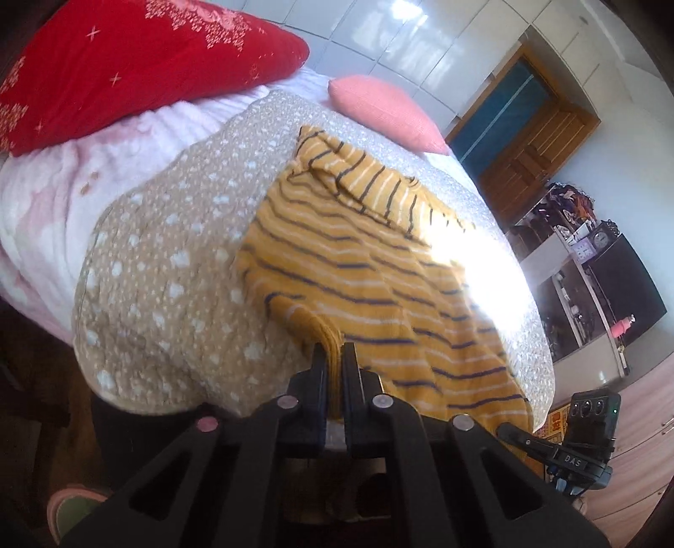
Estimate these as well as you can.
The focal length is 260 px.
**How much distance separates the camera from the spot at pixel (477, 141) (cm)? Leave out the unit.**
264.0

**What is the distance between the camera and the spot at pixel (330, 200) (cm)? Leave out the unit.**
33.1

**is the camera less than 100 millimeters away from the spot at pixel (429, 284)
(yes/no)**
No.

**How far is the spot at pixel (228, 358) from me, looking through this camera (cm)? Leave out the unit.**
17.8

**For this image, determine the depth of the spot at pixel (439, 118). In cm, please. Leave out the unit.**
186.2

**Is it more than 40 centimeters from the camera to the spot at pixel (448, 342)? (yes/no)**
No.

